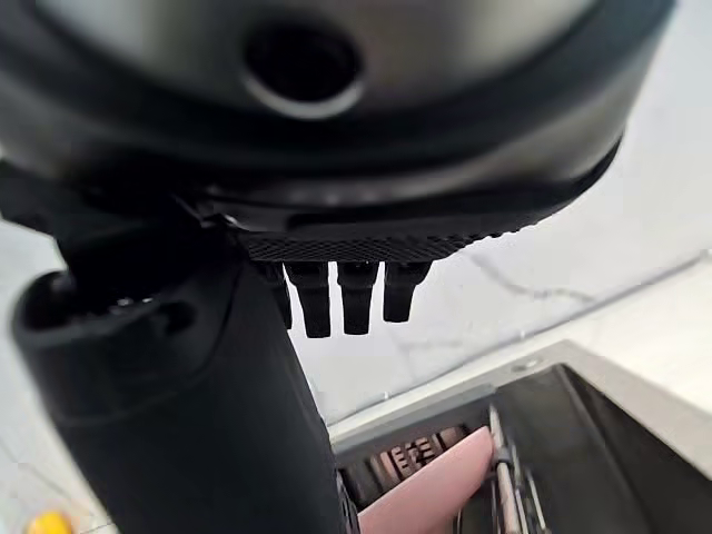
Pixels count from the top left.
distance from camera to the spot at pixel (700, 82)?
0.370 meters.
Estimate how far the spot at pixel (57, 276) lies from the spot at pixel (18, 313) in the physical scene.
0.007 meters.
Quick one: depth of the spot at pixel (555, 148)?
0.056 meters.
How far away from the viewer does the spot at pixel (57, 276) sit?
0.052 meters.
